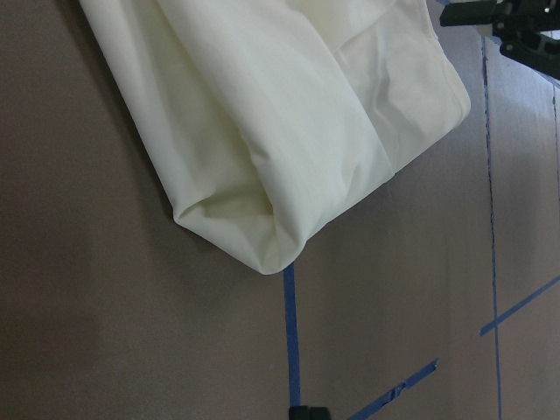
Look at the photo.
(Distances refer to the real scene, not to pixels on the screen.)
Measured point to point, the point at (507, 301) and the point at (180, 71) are 0.568 meters apart.
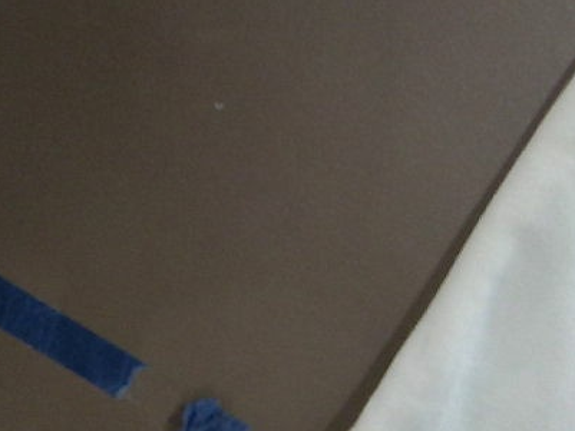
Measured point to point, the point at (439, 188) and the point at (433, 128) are 0.014 meters apart.
